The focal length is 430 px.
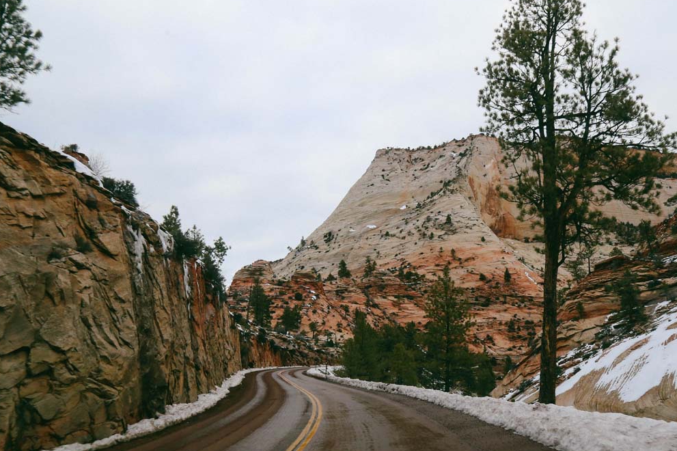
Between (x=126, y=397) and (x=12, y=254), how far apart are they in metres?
4.43

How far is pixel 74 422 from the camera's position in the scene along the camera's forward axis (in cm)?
916

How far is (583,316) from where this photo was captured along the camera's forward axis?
1182 inches

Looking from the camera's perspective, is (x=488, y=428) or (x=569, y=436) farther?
(x=488, y=428)

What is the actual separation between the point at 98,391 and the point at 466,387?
1759 inches

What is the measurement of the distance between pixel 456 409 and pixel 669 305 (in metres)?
17.9

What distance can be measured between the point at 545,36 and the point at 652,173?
18.7ft

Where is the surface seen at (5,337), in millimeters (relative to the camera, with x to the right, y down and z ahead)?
(-6173, 2092, 8314)

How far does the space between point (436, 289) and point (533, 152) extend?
21.0m

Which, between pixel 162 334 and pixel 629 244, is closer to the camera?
pixel 162 334

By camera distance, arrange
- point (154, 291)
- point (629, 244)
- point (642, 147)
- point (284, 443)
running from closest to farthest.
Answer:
point (284, 443), point (642, 147), point (154, 291), point (629, 244)

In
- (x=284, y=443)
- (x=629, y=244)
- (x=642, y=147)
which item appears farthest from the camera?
(x=629, y=244)

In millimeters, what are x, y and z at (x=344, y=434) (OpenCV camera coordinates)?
(155, 4928, 9880)

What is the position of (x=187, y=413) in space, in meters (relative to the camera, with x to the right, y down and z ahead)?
(-4.91, 6.17, 14.12)

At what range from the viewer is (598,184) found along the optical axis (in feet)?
42.6

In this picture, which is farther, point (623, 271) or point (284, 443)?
point (623, 271)

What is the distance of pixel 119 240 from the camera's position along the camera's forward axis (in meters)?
12.6

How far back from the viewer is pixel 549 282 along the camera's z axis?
12544 millimetres

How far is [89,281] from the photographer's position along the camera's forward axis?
35.6 feet

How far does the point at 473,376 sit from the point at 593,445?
43.4 m

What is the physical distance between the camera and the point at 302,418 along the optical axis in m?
13.1

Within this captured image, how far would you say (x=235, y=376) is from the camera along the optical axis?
37.1 m

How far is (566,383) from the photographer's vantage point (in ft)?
66.3
